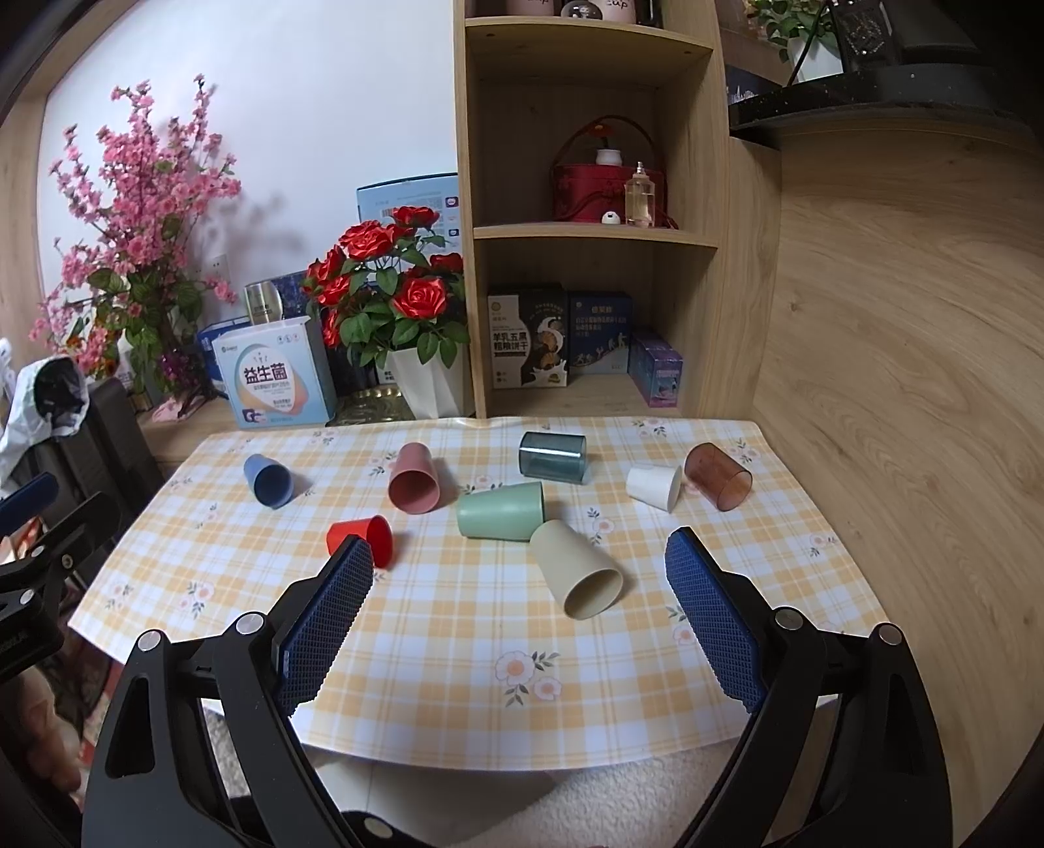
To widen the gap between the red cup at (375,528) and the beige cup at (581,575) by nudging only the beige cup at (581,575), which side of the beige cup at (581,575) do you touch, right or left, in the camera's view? Left.
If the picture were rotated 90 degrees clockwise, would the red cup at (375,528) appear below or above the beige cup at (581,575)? Above.
